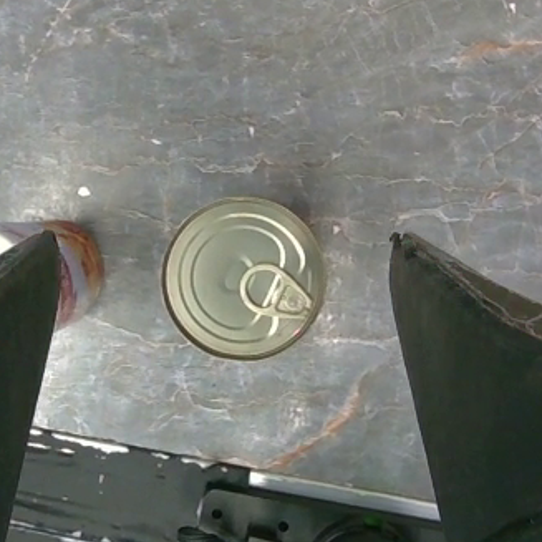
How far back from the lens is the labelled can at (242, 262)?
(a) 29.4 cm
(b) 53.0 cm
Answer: a
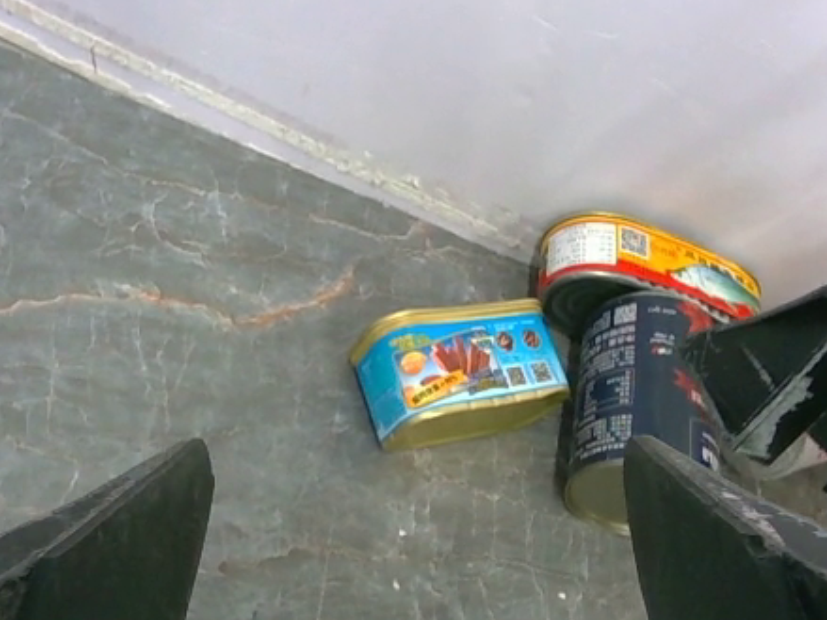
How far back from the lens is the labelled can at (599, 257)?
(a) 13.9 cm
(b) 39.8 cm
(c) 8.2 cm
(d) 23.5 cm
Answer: b
